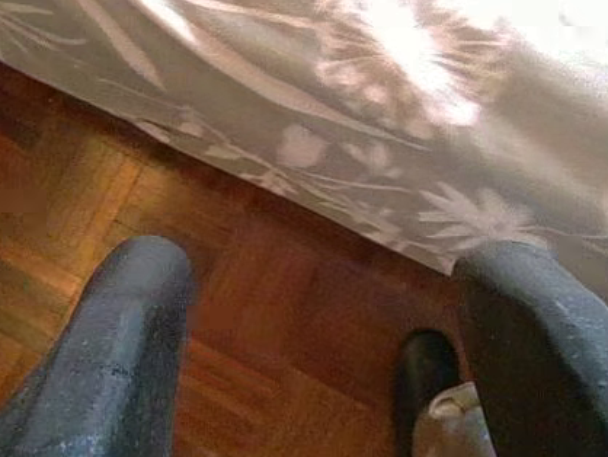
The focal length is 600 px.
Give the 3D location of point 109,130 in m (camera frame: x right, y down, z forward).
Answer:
(-0.234, -0.117, 0.685)

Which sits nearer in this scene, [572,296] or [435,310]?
[572,296]

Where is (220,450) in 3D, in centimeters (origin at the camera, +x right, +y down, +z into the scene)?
(-9.9, 25.8, 66.8)

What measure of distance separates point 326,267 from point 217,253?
0.420ft

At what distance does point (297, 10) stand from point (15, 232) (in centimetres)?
55.5

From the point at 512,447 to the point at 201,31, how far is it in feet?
0.80

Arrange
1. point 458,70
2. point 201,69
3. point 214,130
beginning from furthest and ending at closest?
point 214,130, point 201,69, point 458,70

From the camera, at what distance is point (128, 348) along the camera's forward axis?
6.5 centimetres

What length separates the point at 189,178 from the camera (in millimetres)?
681

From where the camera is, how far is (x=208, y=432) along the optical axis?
2.196 feet

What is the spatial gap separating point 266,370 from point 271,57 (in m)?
0.47

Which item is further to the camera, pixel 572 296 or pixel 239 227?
pixel 239 227

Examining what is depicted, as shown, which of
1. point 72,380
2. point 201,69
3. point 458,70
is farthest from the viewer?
point 201,69

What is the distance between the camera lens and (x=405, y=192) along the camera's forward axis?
0.32 metres

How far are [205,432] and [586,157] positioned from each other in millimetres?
549

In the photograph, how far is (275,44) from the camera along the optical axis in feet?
0.88

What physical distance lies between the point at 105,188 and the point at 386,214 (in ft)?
1.41

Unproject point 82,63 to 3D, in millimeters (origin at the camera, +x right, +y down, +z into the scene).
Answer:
(-133, -99, 341)

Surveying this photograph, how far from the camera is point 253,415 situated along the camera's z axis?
0.67m

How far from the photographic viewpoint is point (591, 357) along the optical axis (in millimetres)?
67

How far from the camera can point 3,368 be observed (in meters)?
0.67

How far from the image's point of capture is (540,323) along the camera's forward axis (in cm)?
7.5

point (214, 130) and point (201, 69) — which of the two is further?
point (214, 130)
